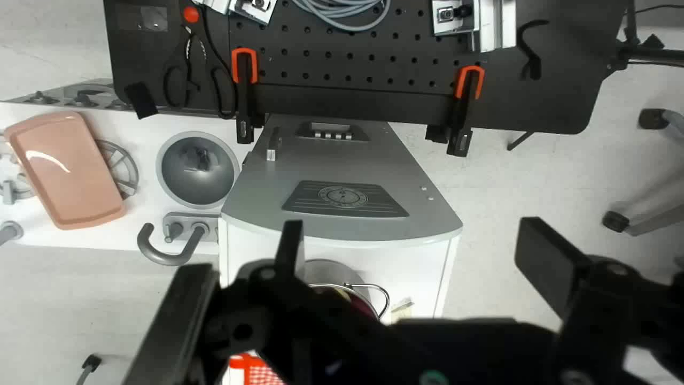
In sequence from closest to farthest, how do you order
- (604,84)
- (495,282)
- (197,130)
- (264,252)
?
(264,252) → (197,130) → (604,84) → (495,282)

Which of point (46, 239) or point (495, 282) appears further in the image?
point (495, 282)

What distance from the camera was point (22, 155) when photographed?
2.339ft

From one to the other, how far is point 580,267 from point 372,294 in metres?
0.343

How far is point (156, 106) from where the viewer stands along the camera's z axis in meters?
0.485

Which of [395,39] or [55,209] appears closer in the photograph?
[395,39]

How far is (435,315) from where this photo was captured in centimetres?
45.0

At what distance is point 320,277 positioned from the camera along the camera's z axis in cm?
39.9

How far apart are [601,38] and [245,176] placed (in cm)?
45.5

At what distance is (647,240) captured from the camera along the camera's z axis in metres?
1.356

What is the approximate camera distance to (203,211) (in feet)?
2.621

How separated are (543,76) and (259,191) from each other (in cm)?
36.7

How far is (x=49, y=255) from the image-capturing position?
1311 mm

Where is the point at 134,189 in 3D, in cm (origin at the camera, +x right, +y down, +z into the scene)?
(-40.7, -0.6, 77.4)

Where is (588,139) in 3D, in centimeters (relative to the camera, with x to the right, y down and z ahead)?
(76.6, -16.3, 121.7)

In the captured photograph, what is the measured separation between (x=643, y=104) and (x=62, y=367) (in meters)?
2.184

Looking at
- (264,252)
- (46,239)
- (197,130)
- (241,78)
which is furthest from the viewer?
(46,239)

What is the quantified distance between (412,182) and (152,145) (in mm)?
516

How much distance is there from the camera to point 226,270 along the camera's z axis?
1.390 ft

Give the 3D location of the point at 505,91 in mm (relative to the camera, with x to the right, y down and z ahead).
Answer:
(202, -125, 483)

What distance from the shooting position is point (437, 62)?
0.464m

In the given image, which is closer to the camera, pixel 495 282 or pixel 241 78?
pixel 241 78

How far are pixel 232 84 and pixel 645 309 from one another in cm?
45.1
